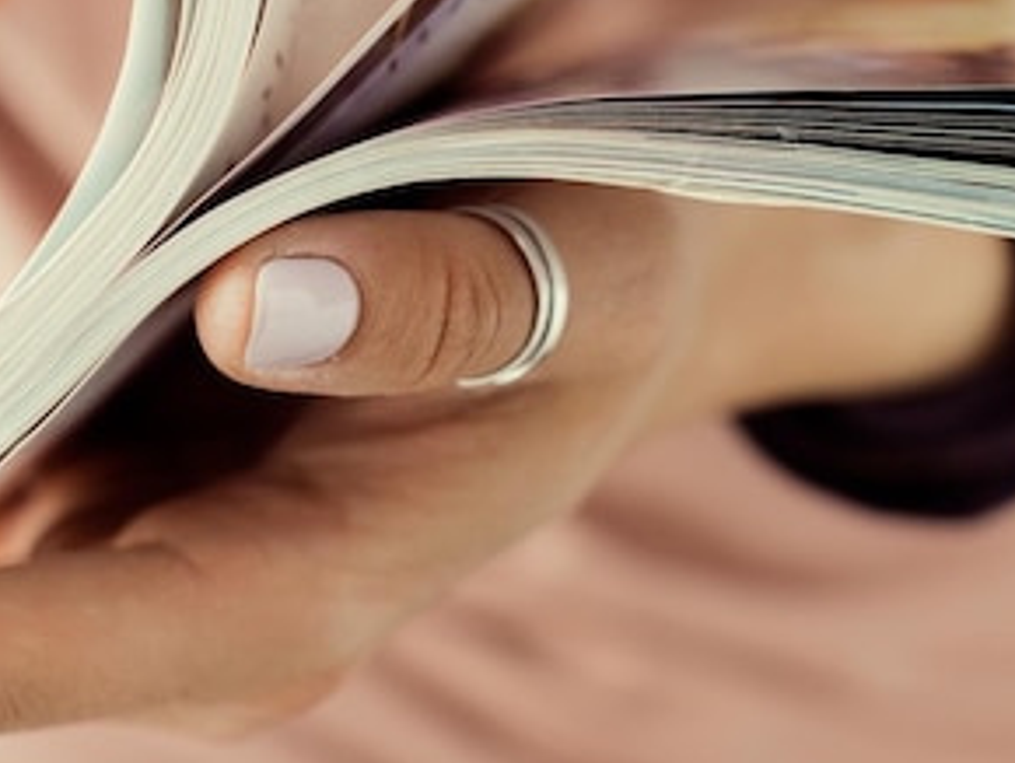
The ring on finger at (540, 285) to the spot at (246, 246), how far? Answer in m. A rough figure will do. approx 0.04 meters
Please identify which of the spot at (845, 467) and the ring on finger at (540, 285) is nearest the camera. The ring on finger at (540, 285) is in front.
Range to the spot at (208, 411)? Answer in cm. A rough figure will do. The depth is 47 centimeters.
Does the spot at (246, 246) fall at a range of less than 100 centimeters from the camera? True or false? True.
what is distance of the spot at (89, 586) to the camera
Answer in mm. Somewhere near 425 millimeters.
